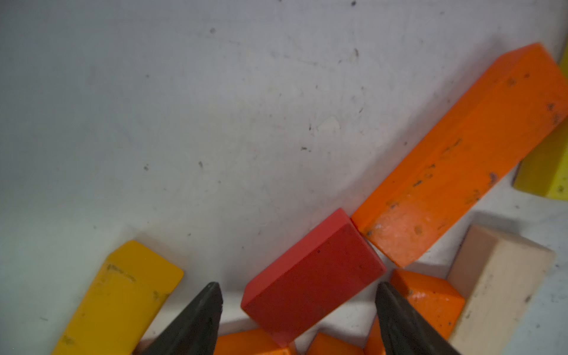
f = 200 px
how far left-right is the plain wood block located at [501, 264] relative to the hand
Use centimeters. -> 9.2 centimeters right
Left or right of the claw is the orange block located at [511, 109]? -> right
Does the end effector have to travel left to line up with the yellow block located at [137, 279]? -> yes
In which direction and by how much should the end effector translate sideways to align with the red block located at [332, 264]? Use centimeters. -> 1.7 centimeters right
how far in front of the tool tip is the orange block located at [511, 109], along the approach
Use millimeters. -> 15 millimeters
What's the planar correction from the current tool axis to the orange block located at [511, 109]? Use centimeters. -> 8.1 centimeters right, then 7.6 centimeters up
